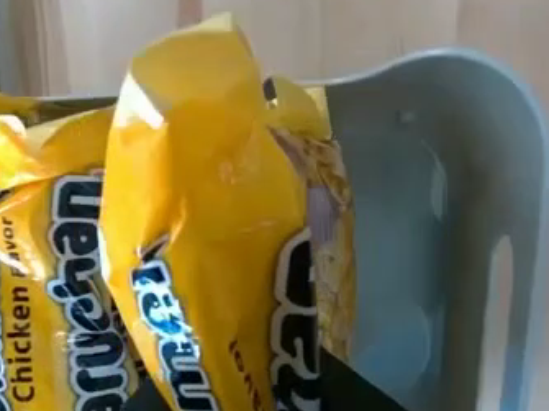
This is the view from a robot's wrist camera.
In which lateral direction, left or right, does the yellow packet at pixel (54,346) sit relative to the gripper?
Left
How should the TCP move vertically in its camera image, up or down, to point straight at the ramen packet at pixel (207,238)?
Up
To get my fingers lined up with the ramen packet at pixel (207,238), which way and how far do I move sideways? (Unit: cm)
Left by 0.9 centimeters
